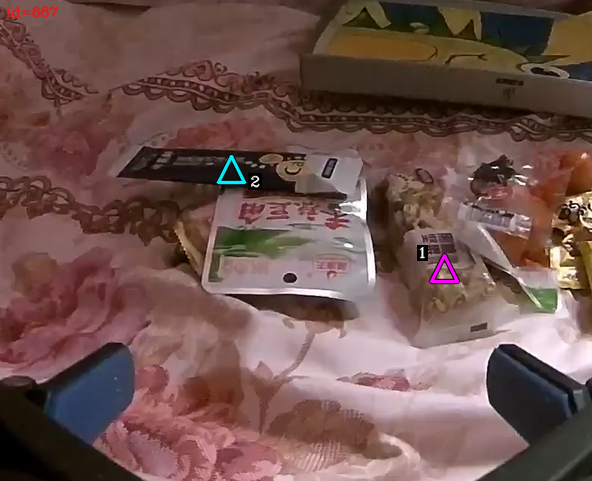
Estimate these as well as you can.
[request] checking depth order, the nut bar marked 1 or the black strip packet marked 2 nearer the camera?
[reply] The nut bar.
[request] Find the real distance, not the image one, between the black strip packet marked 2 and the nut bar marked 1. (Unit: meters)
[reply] Approx. 0.156 meters.
